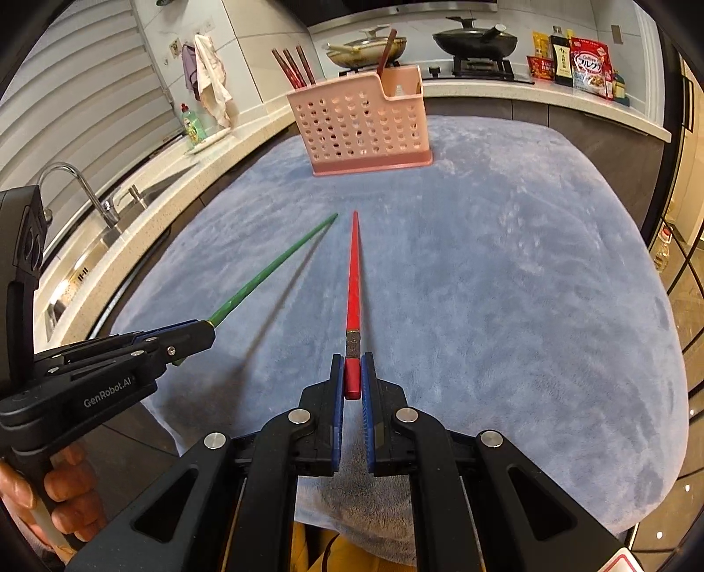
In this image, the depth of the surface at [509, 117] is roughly five hundred seventy-five millimetres.
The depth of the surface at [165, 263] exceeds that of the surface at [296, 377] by one hundred seventy-three millimetres.
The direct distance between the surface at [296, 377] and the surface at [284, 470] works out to one hundred thirty-nine millimetres.
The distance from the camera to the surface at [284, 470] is fifty-four millimetres.
